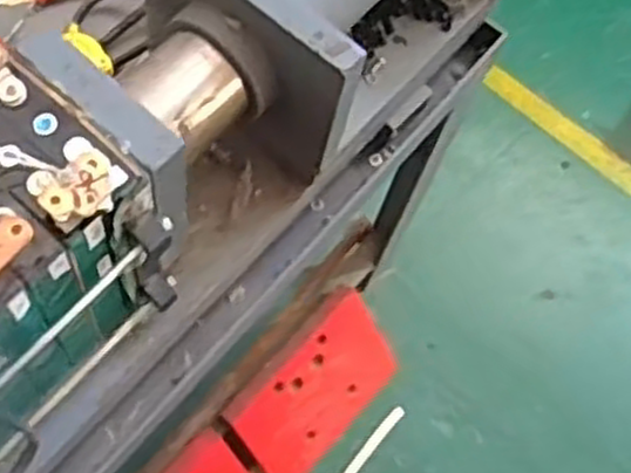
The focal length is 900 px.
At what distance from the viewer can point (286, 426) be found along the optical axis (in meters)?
1.40

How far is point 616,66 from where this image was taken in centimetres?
179.3

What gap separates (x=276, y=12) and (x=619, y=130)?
1298 millimetres

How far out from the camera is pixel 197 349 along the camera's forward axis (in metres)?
0.80

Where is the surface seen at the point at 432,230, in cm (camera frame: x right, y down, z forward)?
(19.7, -1.5, 161.3)

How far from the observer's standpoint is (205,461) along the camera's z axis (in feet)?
4.26

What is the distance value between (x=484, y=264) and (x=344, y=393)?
37.2 cm

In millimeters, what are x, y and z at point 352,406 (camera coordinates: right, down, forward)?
(52, 264, 1466)

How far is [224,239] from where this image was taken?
75.1 centimetres

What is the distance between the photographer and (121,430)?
764mm

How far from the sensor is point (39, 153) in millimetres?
530

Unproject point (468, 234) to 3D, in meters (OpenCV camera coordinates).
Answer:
(0.262, -0.007, 1.638)

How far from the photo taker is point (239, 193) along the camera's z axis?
765 millimetres

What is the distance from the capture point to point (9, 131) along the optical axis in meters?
0.54

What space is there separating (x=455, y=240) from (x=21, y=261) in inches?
47.03
